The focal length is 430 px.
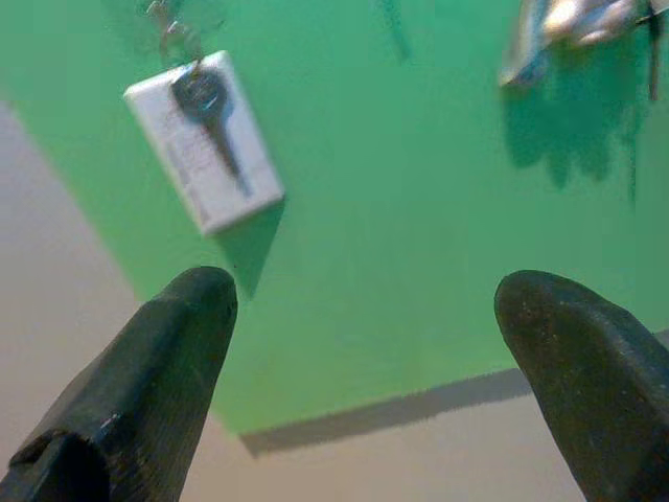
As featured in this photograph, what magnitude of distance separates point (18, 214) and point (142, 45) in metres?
0.127

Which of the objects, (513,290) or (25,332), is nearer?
(513,290)

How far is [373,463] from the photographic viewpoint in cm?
39.3

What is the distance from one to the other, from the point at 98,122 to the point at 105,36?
0.134 ft

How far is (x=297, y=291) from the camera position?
0.884 ft

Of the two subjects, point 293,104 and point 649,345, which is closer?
point 649,345

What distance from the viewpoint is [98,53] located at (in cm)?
19.2

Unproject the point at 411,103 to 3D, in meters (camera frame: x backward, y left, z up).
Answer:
(-0.214, -0.037, 0.078)

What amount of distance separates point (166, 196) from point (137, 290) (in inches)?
2.78

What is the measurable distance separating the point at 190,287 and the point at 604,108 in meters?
0.233

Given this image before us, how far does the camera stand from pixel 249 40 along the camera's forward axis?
19.3cm

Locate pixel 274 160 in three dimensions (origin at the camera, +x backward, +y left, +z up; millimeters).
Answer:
(-223, 33, 51)

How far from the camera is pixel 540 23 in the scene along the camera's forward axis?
197 mm

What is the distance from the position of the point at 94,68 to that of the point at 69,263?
12.2 cm

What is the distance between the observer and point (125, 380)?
0.061 m

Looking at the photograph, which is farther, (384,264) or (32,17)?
(384,264)

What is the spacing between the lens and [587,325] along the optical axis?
0.230ft

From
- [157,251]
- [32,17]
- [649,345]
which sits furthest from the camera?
[157,251]

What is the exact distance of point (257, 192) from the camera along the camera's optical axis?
8.88 inches

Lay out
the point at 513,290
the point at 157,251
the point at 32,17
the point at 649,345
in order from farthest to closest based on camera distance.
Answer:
the point at 157,251 > the point at 32,17 > the point at 513,290 > the point at 649,345

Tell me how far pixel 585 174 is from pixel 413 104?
0.111m

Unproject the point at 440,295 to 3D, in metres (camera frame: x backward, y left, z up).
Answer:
(-0.280, -0.068, -0.025)

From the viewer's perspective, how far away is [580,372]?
0.072m
